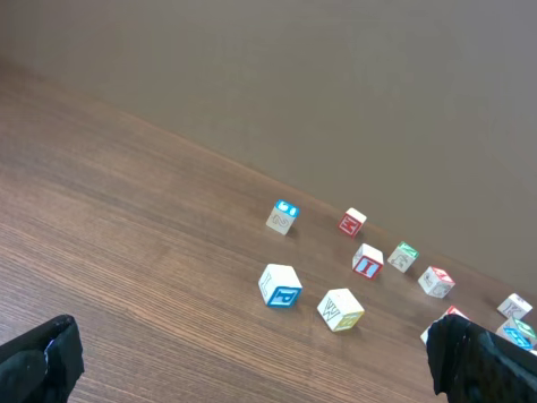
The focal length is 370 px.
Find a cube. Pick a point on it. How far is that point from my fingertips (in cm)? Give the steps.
Where the fingertips would meet: at (258, 334), depth ~ 9.5 cm
Cube: at (340, 307), depth ~ 36.6 cm
Forward = object depth - fingertip depth = 36.6 - 9.5 = 27.1 cm
Right of the fingertips ~ 7.9 cm
Down from the fingertips ~ 6.9 cm
Straight-line distance = sqrt(forward**2 + right**2 + down**2) = sqrt(27.1**2 + 7.9**2 + 6.9**2) = 29.1 cm
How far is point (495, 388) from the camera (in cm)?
7.4
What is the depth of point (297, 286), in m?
0.364
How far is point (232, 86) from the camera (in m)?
0.572
